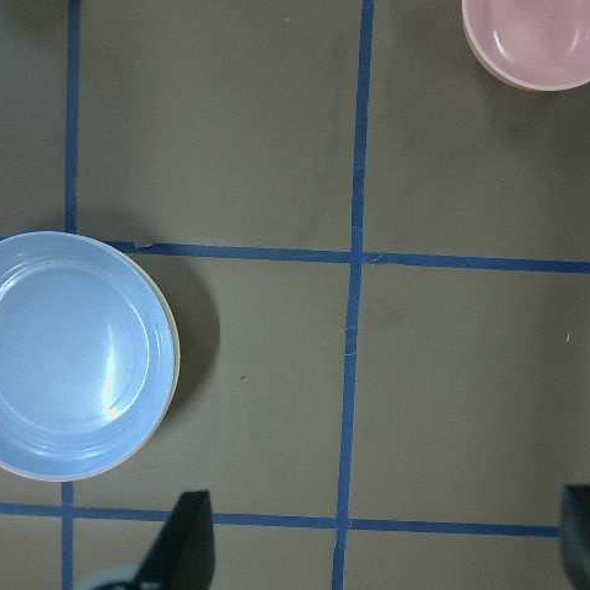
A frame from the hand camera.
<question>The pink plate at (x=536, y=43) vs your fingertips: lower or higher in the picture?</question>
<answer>higher</answer>
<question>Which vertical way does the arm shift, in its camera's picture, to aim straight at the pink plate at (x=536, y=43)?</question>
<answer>up</answer>
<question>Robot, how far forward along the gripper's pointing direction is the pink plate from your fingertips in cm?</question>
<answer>about 34.3 centimeters</answer>
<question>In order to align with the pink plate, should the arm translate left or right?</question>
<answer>right</answer>
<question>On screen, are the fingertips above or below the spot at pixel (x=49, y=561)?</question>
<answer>above</answer>
